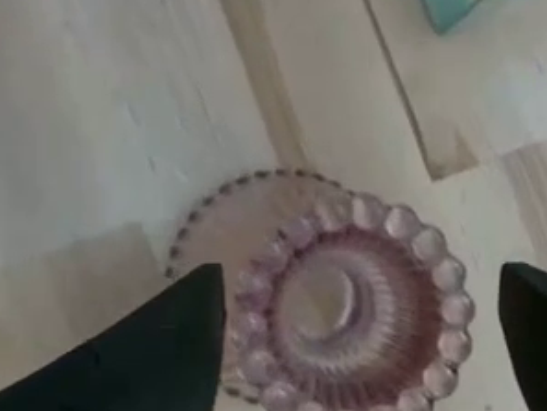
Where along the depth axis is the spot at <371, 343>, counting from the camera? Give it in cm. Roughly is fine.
11 centimetres.

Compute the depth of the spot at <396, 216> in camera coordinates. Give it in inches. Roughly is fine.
4 inches.

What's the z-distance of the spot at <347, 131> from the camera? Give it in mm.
185 millimetres.

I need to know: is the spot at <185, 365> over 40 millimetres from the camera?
Yes.

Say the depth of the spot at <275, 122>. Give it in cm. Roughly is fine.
18 centimetres.

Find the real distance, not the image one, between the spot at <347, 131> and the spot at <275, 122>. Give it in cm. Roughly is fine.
2 centimetres.

